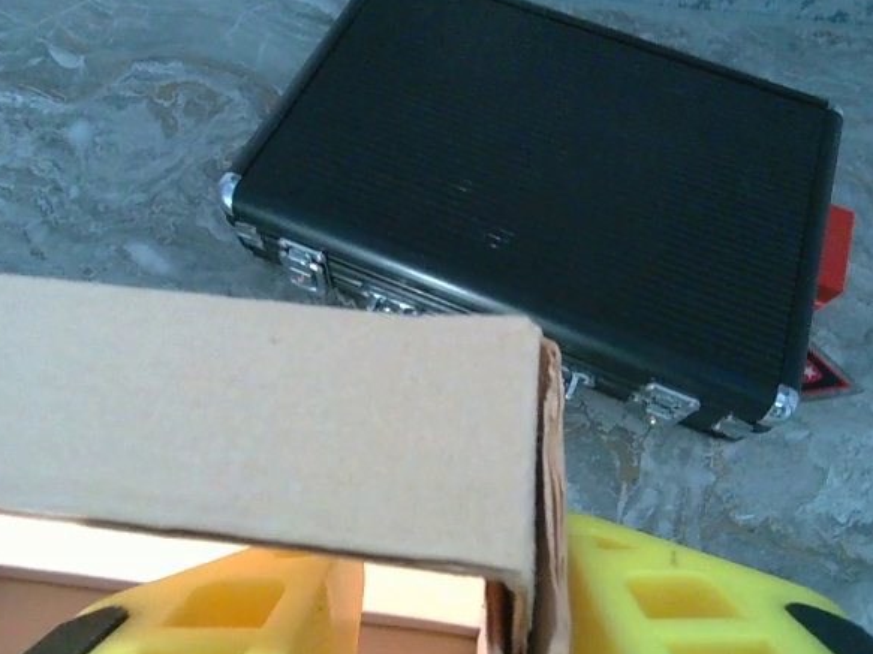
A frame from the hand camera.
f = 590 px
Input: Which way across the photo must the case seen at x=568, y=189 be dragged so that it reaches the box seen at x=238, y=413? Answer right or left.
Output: left
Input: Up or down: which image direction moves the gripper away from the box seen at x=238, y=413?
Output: down
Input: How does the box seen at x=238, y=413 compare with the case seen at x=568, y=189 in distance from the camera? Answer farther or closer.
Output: closer
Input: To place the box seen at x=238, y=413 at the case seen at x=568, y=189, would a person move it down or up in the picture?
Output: up
